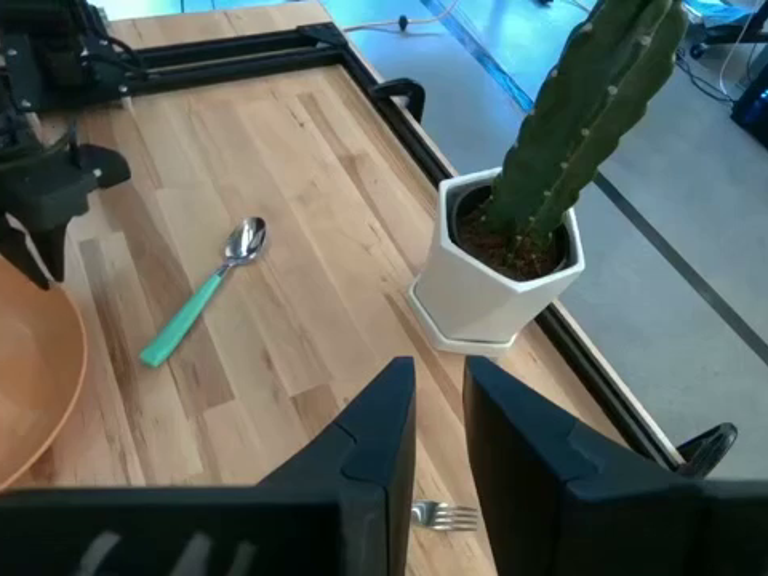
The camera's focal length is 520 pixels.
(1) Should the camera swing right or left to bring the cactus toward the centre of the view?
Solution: Right.
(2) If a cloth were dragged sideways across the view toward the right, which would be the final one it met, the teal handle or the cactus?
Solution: The cactus.
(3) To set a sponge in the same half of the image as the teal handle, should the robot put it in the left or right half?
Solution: Left.
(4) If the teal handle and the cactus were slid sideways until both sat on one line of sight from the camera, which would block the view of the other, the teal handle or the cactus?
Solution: The cactus.
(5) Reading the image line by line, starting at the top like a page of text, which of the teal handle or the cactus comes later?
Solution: The teal handle.
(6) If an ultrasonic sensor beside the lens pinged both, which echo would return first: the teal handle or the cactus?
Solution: The cactus.
